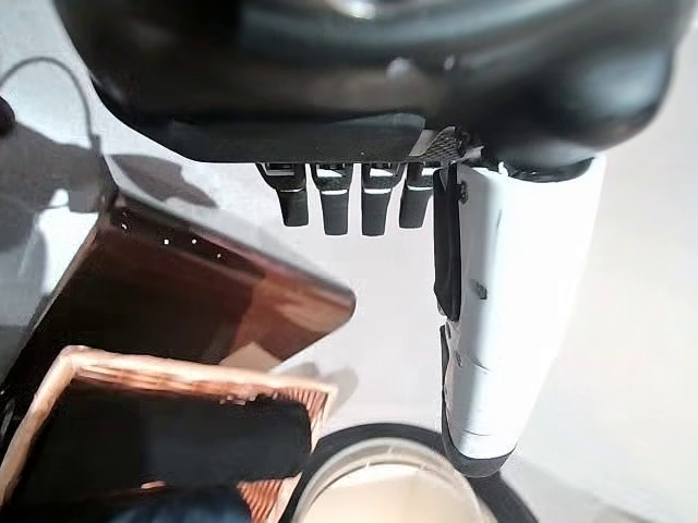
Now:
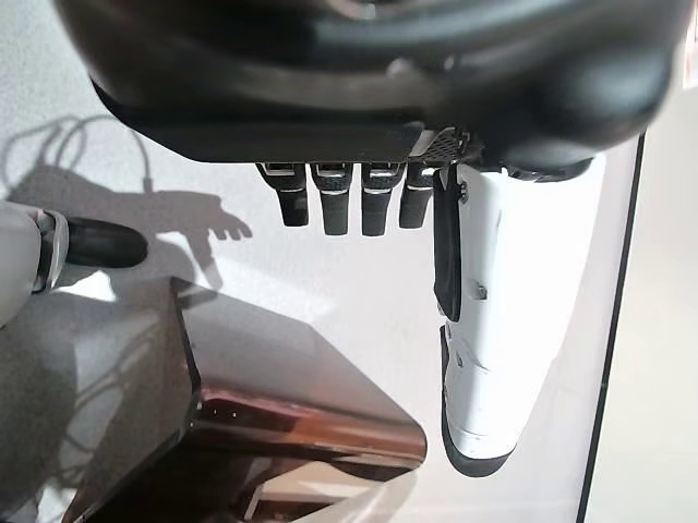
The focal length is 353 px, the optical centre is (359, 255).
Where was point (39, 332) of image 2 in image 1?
out of view
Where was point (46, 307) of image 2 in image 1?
out of view
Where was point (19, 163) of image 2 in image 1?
out of view
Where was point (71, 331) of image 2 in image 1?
out of view
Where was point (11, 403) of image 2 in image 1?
out of view
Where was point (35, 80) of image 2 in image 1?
out of view
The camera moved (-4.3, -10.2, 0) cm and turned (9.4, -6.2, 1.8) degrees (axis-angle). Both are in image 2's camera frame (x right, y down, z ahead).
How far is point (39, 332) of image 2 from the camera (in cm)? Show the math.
In image 1: out of view, so can't triangulate
Estimated depth ≈ 49.5 cm
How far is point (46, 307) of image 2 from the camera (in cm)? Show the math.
In image 1: out of view, so can't triangulate
Estimated depth ≈ 50.0 cm
